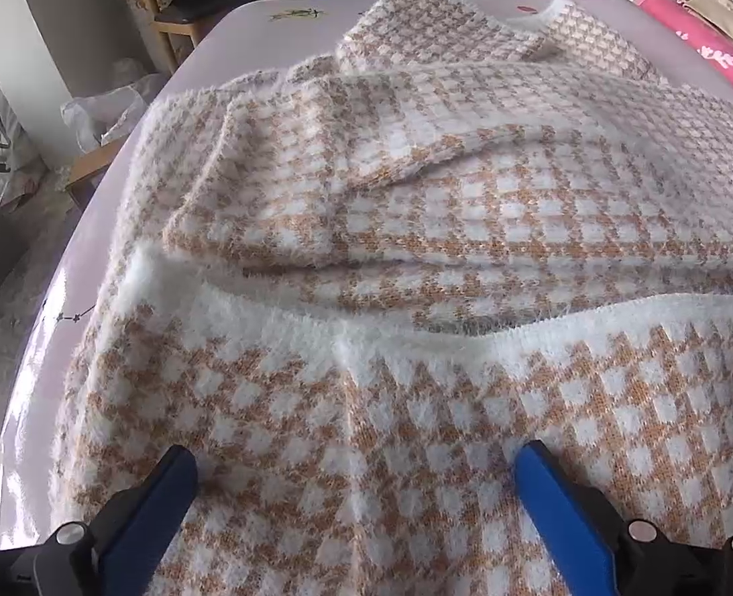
Question: Which one is closer up, the point at [282, 513] or the point at [161, 77]? Answer in JSON.
Answer: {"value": "point at [282, 513]"}

Question: The point at [187, 150] and the point at [420, 238]: which is further from the camera? Answer in JSON.
Answer: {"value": "point at [187, 150]"}

Question: From the camera, how far is the point at [421, 568] (inches)? Answer in JSON.
Answer: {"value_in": 3.4}

Question: How far is the point at [594, 360] from me, looking through this camera (inches)? Answer in JSON.
Answer: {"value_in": 4.1}

Question: Let me know the depth of the point at [166, 290]. [inches] Answer in JSON.
Answer: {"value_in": 4.6}

